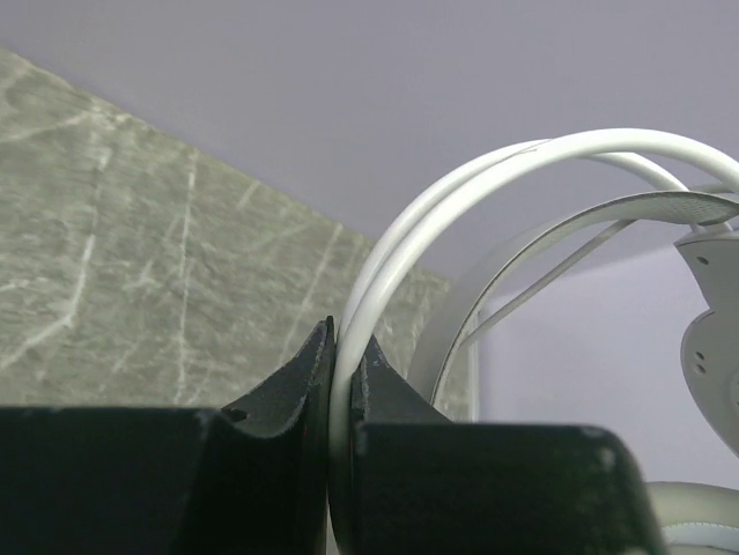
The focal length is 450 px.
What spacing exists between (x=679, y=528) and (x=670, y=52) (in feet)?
1.43

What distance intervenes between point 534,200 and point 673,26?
0.27 m

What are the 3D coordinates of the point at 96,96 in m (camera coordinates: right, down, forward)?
(-0.322, -0.214, 0.528)

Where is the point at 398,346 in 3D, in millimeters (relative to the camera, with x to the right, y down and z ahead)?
(47, 113, 742)

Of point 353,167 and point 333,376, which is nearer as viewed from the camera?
point 333,376

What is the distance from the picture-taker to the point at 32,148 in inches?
18.46

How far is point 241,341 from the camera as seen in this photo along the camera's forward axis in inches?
22.14

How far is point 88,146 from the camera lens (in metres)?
0.51

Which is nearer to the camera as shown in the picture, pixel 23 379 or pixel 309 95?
pixel 23 379

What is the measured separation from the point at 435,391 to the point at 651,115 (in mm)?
511

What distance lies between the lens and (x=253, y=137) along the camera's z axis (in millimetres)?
581

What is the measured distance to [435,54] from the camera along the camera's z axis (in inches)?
17.80

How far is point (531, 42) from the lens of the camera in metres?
0.43

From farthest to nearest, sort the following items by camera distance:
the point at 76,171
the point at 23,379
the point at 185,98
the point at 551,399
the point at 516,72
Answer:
the point at 551,399 > the point at 185,98 > the point at 76,171 > the point at 516,72 > the point at 23,379

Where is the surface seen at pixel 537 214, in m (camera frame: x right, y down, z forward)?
(0.250, -0.094, 0.675)

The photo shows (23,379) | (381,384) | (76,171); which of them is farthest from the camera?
(76,171)

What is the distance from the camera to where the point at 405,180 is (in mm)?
632

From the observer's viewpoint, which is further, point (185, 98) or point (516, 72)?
point (185, 98)

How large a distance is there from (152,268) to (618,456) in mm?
552

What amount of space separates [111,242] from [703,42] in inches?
24.48

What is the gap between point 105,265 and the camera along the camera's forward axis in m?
0.48

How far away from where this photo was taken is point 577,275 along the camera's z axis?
823 mm

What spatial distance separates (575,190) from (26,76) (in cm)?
67.4
